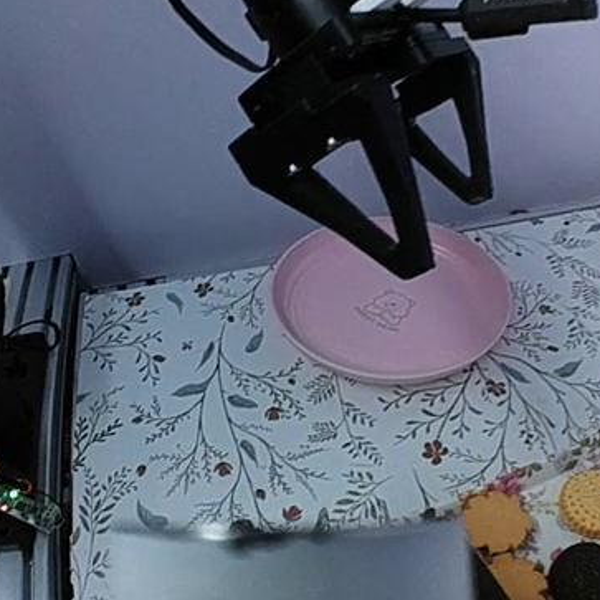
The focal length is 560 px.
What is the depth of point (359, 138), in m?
0.195
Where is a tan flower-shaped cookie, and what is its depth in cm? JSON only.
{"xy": [496, 521], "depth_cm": 30.0}
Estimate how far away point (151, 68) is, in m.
0.458
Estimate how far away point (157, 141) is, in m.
0.501
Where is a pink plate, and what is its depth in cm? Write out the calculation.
Pixel: (384, 329)
Endpoints: (277, 311), (510, 300)
Apparent size = sqrt((510 - 277)^2 + (311 - 300)^2) = 233 px
Actual size: about 19.0 cm
Distance from the camera = focal length * actual size / apparent size = 560 * 19.0 / 233 = 45.7 cm
